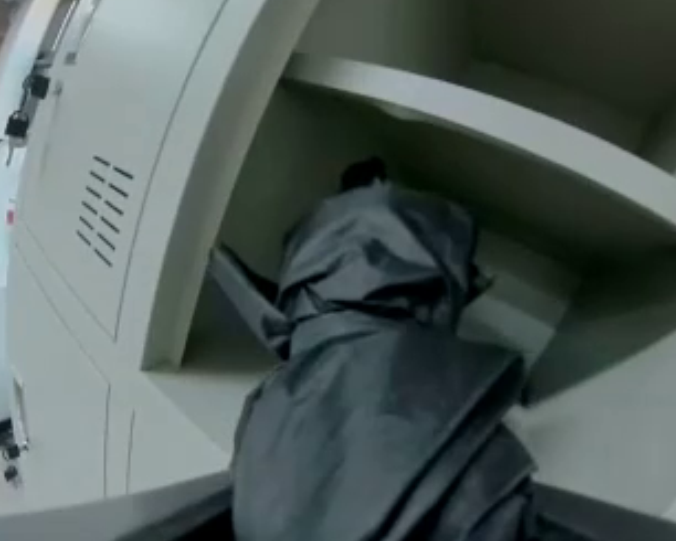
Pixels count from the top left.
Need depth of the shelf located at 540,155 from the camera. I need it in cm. Maybe 13.4 cm.
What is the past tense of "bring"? Brought
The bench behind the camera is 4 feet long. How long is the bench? 4 feet
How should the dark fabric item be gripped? Firmly, gathering the loose folds
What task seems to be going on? A dark fabric item is being put into or taken out of a cabinet compartment.
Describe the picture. A bundled, shiny dark grey fabric item is in front of an open compartment of a pale cabinet, with vented doors to the left.
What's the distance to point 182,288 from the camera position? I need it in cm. Approximately 18.1 cm.
